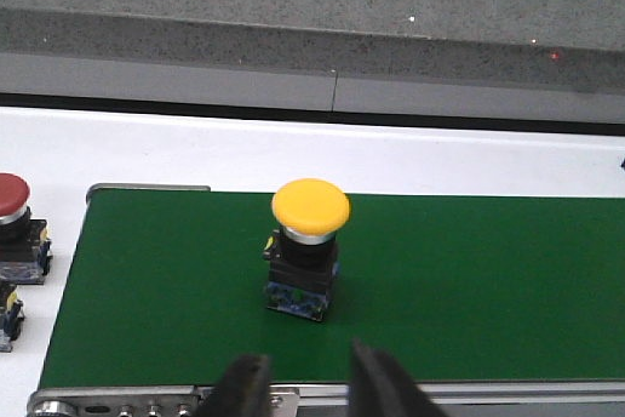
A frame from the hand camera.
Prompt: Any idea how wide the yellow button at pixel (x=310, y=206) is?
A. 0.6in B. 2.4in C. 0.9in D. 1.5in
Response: D

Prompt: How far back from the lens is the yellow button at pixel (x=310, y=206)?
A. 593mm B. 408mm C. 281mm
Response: C

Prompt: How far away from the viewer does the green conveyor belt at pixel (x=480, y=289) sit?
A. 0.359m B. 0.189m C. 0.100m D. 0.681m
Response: A

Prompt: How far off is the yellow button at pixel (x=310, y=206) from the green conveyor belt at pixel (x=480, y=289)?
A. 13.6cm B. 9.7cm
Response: A

